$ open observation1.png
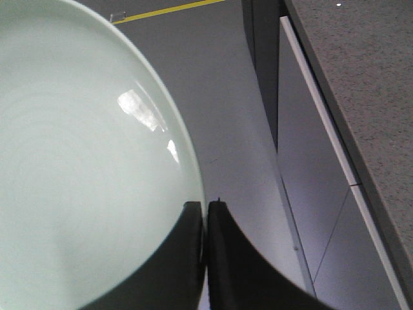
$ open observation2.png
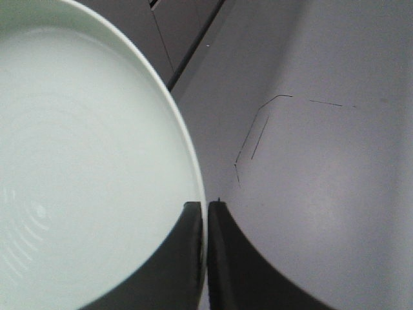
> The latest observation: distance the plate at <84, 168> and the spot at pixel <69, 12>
69 mm
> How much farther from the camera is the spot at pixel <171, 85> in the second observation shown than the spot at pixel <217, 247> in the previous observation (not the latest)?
1517 mm
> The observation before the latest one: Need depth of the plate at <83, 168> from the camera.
163 mm
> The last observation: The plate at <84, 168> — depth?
154 mm
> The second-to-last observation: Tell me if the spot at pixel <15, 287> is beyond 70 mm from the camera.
yep
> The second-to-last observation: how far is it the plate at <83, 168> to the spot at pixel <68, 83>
44 mm
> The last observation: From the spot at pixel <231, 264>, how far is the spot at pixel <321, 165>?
1288 mm
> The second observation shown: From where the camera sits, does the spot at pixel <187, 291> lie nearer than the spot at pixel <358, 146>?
yep
